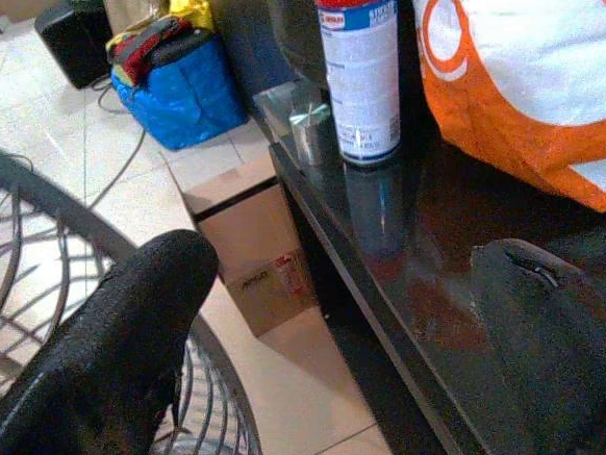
From the lens, point <367, 158> is about 448mm away.
In the real scene, point <424, 400> and point <592, 253> are separated by 170mm, point to point.
Weighing point <424, 400> against point <160, 301> for camera distance, the nearer is point <160, 301>.
The camera's distance to point <550, 451> comes out to 69mm.
The camera is separated from point <600, 358> by 62mm.
